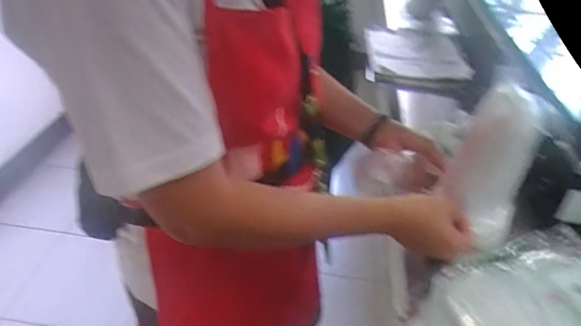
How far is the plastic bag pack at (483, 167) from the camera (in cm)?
58.9
